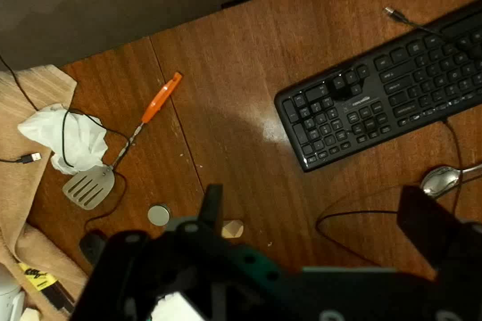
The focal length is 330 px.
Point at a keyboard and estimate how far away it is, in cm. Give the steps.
Pixel: (361, 107)
Opposite edges: (396, 38), (431, 123)
Apparent size = sqrt((431 - 396)^2 + (123 - 38)^2) = 92 px
Actual size: about 14.0 cm
Distance from the camera = focal length * actual size / apparent size = 330 * 14.0 / 92 = 50.2 cm
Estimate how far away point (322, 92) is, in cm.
50.1
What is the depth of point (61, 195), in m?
0.638
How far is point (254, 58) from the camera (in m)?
0.512
